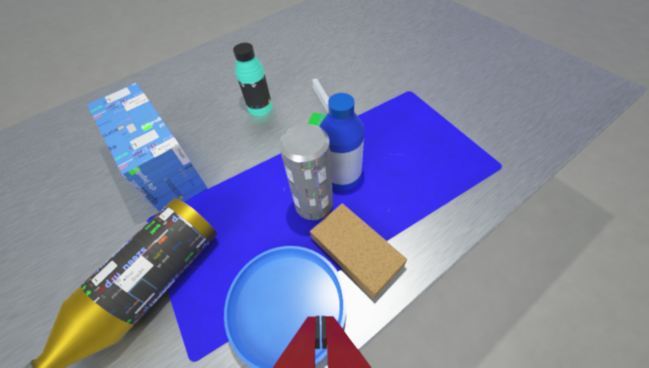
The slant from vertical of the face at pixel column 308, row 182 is 0 degrees.
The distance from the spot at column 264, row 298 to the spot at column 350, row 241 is 5 inches.
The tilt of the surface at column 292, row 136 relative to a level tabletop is 0 degrees.
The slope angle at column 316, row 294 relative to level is 0 degrees.
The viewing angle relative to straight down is 34 degrees.
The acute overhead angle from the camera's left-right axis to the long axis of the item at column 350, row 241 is 47 degrees.
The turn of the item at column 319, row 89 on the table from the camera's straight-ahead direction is 17 degrees.
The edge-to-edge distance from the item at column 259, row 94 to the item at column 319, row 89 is 3 inches.
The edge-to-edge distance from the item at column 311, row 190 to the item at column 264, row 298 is 2 inches.
